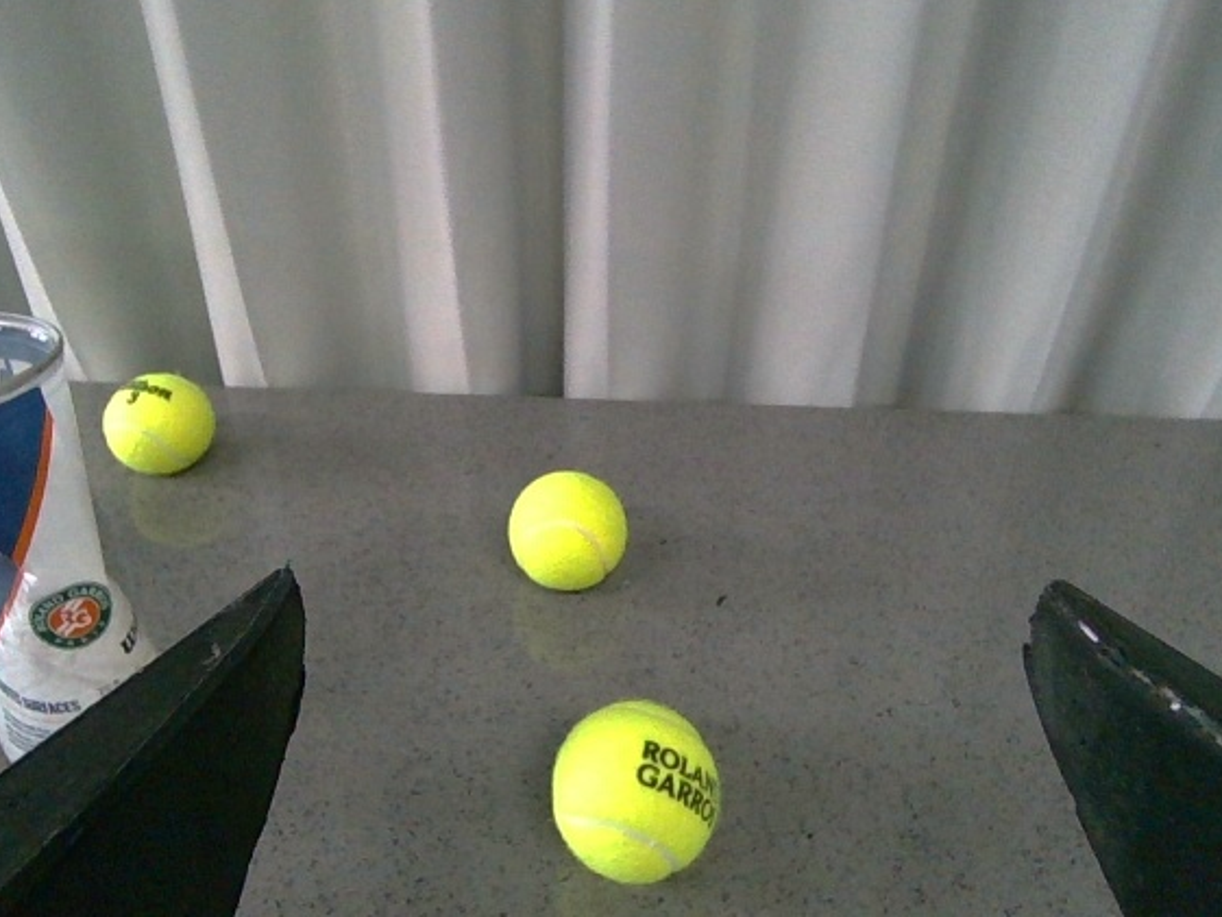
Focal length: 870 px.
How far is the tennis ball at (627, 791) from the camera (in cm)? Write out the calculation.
Actual size ≈ 6.6 cm
Edges: (554, 791), (719, 791)
Apparent size = 719 − 554 = 165 px
Distance from the camera = focal length × actual size / apparent size = 870 × 6.6 / 165 = 34.8 cm
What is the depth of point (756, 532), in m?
0.560
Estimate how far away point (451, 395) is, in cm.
71.7
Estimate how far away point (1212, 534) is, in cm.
56.4
